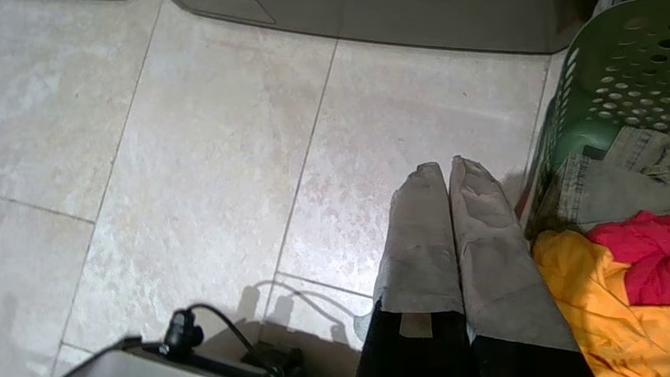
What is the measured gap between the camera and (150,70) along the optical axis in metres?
0.958

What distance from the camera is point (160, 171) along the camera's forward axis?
0.922 metres

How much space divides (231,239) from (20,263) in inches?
15.94

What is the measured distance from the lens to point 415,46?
32.19 inches

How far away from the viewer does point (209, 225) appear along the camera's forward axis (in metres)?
0.880

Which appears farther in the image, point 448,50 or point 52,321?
point 52,321

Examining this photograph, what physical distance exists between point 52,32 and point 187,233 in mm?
480

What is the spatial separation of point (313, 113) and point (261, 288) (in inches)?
11.54

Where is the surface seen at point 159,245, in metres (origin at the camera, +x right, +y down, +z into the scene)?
(-0.289, 0.095, 0.902)

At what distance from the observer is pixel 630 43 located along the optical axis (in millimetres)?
496

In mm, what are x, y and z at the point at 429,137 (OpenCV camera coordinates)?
(149, -80, 790)

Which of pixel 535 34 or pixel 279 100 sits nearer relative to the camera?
pixel 535 34

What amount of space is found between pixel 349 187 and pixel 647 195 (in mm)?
428

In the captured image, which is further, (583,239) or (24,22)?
(24,22)

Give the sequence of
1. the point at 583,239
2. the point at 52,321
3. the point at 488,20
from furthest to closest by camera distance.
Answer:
1. the point at 52,321
2. the point at 488,20
3. the point at 583,239

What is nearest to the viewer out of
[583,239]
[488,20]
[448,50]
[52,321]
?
[583,239]

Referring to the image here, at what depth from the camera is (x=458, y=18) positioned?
27.23 inches

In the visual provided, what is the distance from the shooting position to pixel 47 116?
100.9cm

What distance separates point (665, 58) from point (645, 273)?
0.803 feet

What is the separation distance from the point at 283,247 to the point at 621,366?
51.3 centimetres

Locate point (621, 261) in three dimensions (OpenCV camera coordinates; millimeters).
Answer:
(345, 87, 575)

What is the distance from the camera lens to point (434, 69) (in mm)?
804

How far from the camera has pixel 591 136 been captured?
2.326ft
